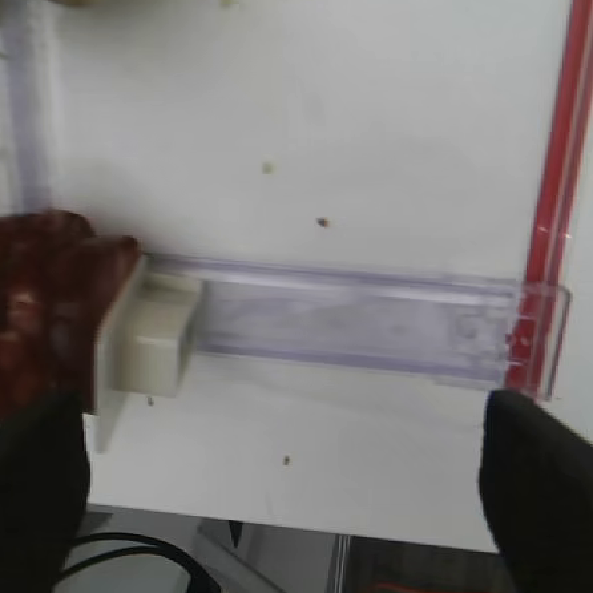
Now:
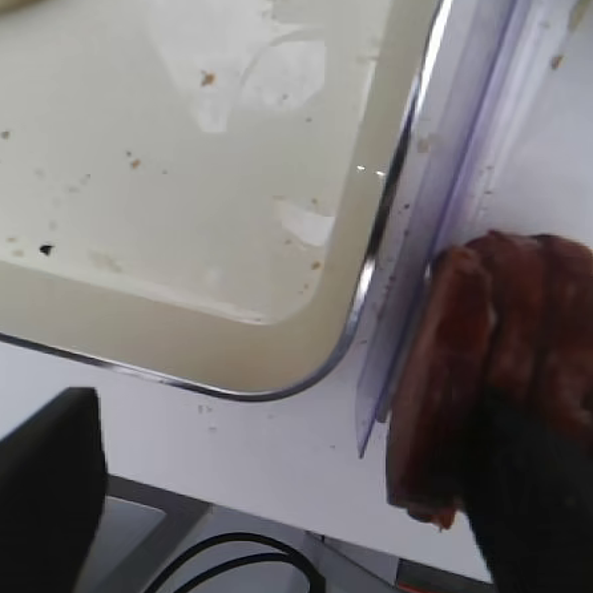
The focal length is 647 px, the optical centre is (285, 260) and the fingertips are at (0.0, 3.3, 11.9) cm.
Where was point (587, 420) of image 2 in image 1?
[13, 339]
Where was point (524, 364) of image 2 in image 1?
out of view
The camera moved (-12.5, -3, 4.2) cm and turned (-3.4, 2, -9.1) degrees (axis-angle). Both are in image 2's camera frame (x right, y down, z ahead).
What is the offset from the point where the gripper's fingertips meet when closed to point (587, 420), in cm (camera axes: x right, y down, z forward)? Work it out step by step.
In image 1: (13, 339)
Lens distortion: small
With the camera's turn undone = (13, 339) rotated by (3.4, -2, 9.1) degrees = (-19, 255)
Parallax in x = -19 - 587 = -606 px
Pixels from centre = -19 - 285 = -304 px
Depth = (focal length × move right - pixels from centre × move ahead) / parallax = (647 × (-12.5) - (-304) × 4.2) / (-606) = (-8087.5 - (-1276.8)) / (-606) = -6810.7 / (-606) = 11.2 cm
Right of the camera = (x - centre x) × depth / focal length = (587 - 285) × 11.2 / 647 = 5.2 cm
Down from the camera = (y - centre y) × depth / focal length = (420 - 260) × 11.2 / 647 = 2.8 cm
Offset = (right, down, depth) - fingertips = (5.2, 2.8, 11.2) - (0.0, 3.3, 11.9) = (5.2, -0.5, -0.7) cm
Would the fingertips close on that exact spot? no
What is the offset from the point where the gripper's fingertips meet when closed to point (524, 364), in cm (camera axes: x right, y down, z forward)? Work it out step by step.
In image 1: out of view, so can't triangulate
Depth ≈ 11.7 cm
Right of the camera = (x - centre x) × depth / focal length = (524 - 285) × 11.7 / 647 = 4.3 cm
Down from the camera = (y - centre y) × depth / focal length = (364 - 260) × 11.7 / 647 = 1.9 cm
Offset = (right, down, depth) - fingertips = (4.3, 1.9, 11.7) - (0.0, 3.3, 11.9) = (4.3, -1.4, -0.2) cm
Would the fingertips close on that exact spot? maybe
